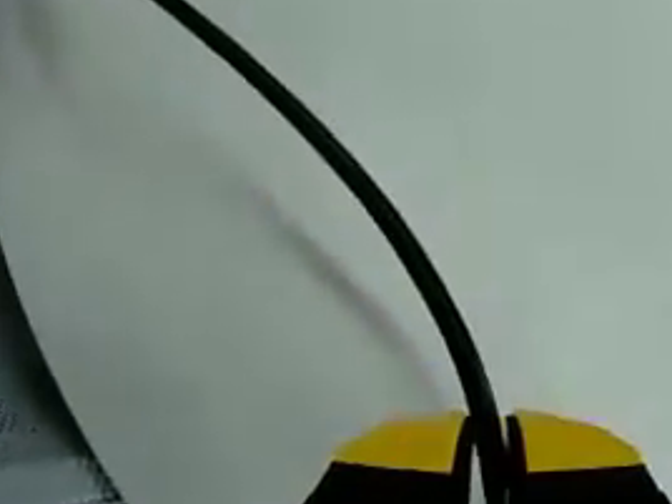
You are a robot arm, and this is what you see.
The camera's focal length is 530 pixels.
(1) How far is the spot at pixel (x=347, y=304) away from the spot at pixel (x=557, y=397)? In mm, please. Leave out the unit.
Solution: 73
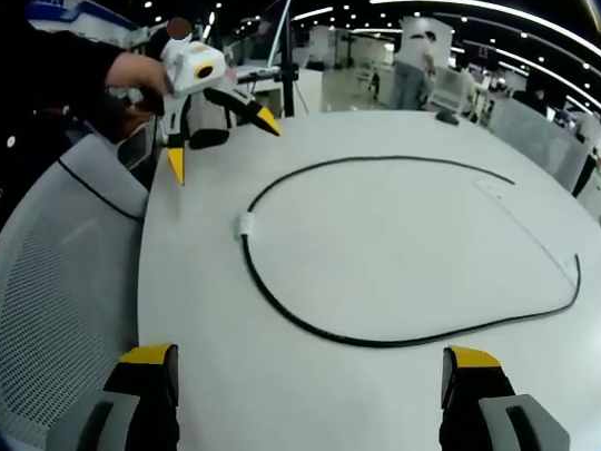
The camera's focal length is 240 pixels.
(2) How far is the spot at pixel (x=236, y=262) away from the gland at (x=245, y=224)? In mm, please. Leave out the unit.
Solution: 53
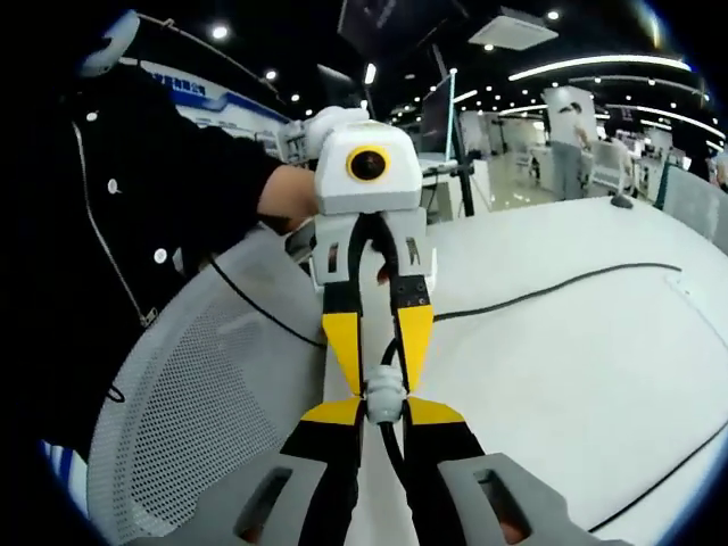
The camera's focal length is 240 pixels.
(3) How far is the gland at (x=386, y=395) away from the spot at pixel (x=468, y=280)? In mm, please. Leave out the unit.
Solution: 283
